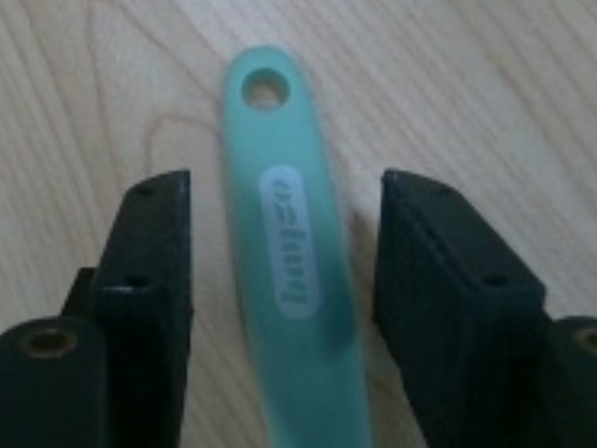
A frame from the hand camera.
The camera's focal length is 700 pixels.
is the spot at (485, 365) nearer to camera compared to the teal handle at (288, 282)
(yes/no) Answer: yes
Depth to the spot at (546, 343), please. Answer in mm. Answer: around 72 mm
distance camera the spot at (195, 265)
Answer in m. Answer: around 0.119 m
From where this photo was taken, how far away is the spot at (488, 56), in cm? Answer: around 12.7 cm
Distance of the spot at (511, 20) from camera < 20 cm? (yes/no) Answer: yes
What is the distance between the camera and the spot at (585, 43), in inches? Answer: around 5.1 in
